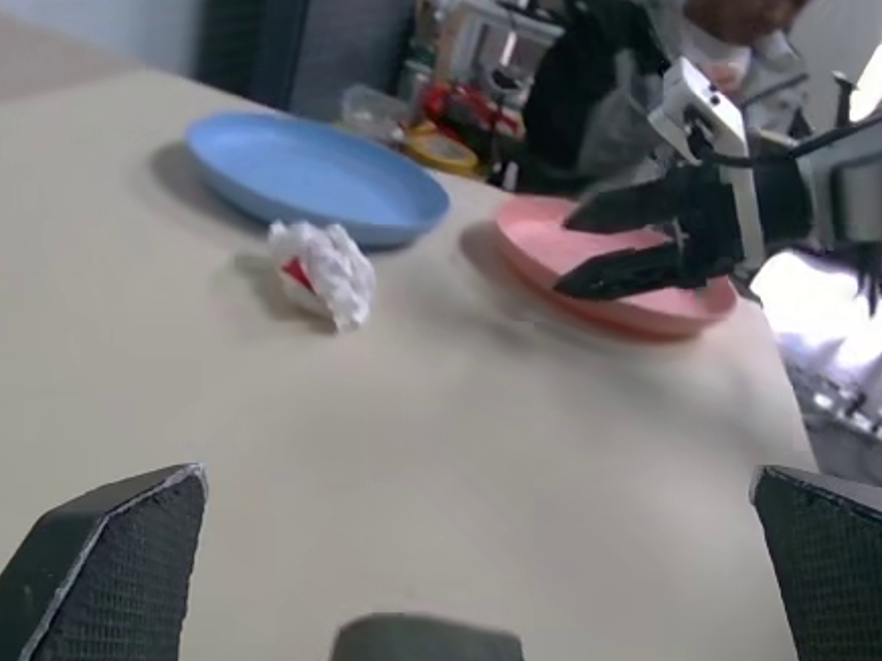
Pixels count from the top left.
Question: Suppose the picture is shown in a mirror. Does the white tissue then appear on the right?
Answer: yes

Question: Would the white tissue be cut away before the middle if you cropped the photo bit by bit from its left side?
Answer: yes

